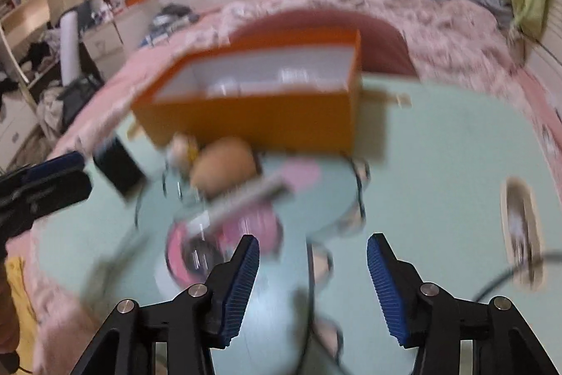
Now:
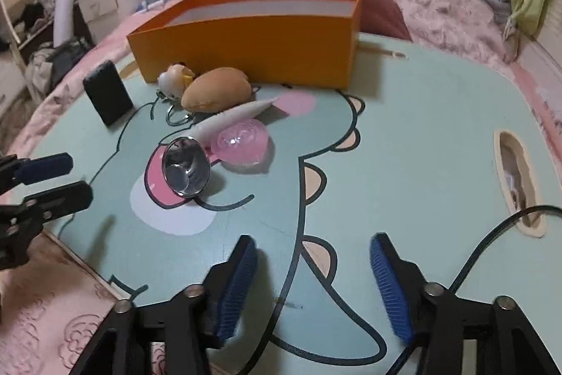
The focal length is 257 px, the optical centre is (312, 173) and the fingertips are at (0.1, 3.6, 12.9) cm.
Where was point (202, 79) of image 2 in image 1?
[207, 159]
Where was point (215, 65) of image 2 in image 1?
[218, 134]
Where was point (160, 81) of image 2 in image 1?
[167, 156]
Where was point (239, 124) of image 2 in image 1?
[247, 207]
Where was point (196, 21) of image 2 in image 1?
[194, 97]
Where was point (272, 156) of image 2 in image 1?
[281, 242]
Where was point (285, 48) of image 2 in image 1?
[285, 119]
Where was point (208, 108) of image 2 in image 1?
[216, 188]
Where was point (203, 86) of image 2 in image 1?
[209, 169]
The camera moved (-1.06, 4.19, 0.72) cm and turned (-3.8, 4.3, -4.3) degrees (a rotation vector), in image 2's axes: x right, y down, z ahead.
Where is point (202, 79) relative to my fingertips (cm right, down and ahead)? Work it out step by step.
In image 1: (207, 159)
Lens distortion: too large to triangulate
Depth by eye ~ 17.7 cm
Right of the camera ~ -8.5 cm
Down from the camera ~ -7.3 cm
Offset = (right, down, depth) - fingertips = (-8.5, -7.3, 17.7) - (0.1, 3.6, 12.9) = (-8.6, -10.9, 4.8) cm
Between the fingers? no
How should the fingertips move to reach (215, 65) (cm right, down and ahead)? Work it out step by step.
In image 1: (218, 134)
Lens distortion: too large to triangulate
Depth by eye ~ 20.9 cm
Right of the camera ~ -8.9 cm
Down from the camera ~ -9.9 cm
Offset = (right, down, depth) - fingertips = (-8.9, -9.9, 20.9) - (0.1, 3.6, 12.9) = (-9.0, -13.5, 8.0) cm
Between the fingers? no
